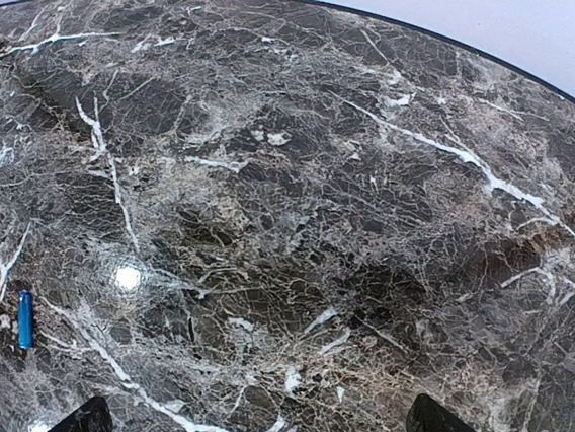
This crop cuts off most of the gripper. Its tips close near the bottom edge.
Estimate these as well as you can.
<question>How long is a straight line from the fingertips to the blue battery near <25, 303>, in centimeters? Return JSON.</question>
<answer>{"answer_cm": 22}</answer>
